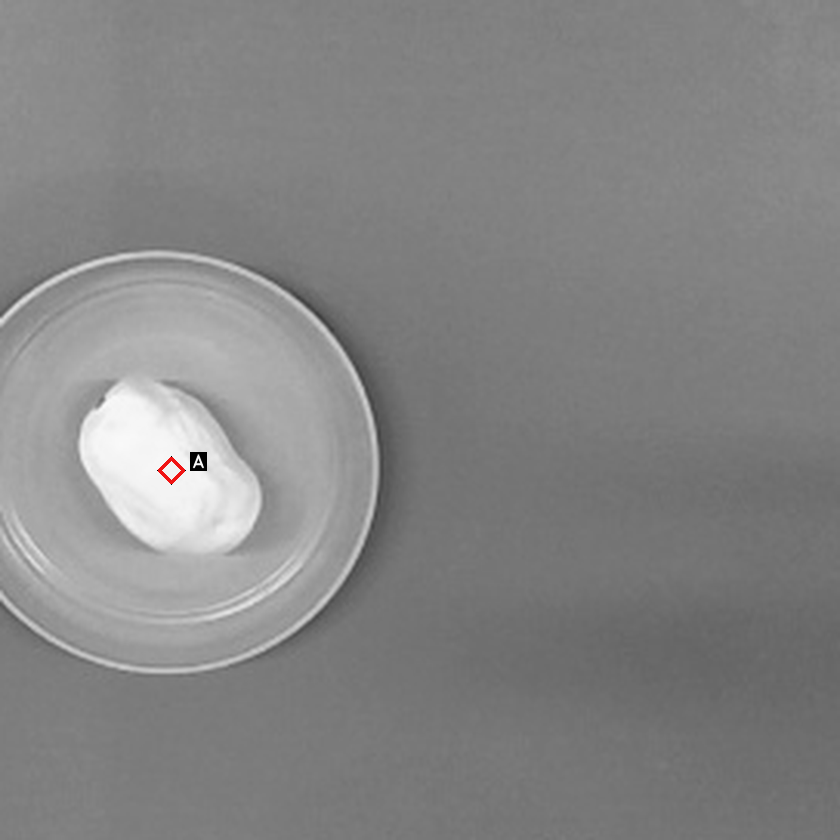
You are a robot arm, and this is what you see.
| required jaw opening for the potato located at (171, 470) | 59 mm |
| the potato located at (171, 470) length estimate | 88 mm |
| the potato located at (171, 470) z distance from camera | 516 mm |
